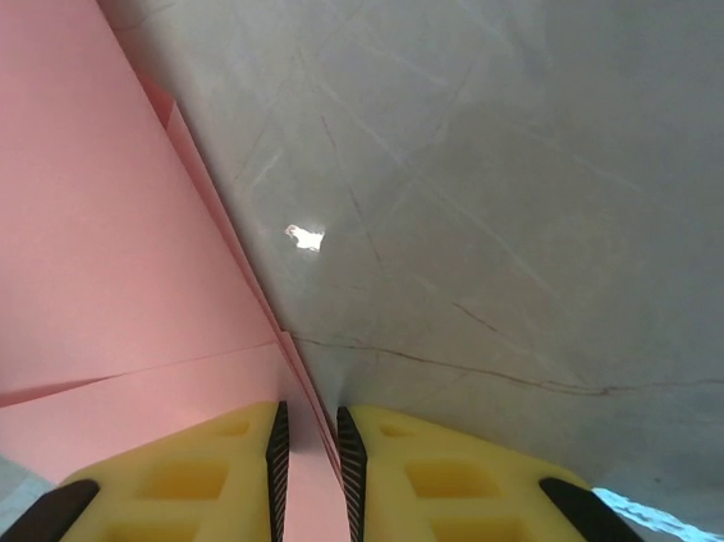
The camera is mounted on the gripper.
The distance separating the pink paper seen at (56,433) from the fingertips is 0.075 m.
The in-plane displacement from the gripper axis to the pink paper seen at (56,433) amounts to 0.066 m to the left and 0.029 m down.
